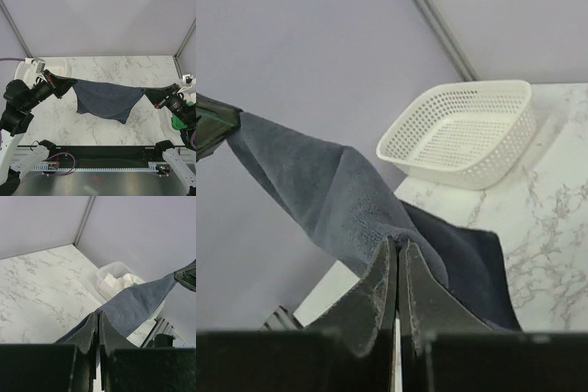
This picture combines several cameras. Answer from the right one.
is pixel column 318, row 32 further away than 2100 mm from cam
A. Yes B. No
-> B. No
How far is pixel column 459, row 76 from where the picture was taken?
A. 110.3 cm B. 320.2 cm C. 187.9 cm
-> A. 110.3 cm
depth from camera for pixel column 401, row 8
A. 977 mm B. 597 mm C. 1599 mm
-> A. 977 mm
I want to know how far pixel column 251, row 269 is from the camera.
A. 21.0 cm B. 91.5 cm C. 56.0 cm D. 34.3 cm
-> B. 91.5 cm
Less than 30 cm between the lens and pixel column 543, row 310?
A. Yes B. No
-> B. No
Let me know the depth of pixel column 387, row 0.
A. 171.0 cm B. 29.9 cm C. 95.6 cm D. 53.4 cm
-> C. 95.6 cm
